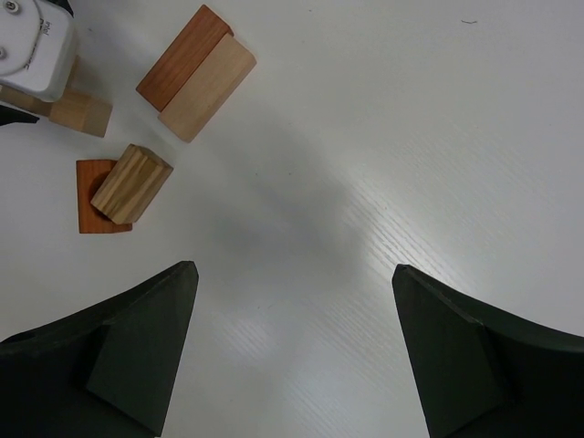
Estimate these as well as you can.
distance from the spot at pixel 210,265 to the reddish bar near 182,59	17.0 centimetres
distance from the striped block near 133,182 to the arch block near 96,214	4.1 centimetres
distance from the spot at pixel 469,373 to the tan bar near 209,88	27.3 centimetres
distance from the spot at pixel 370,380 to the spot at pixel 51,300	29.4 centimetres
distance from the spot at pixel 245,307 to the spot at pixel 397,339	13.1 centimetres
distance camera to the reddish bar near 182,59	28.8 centimetres
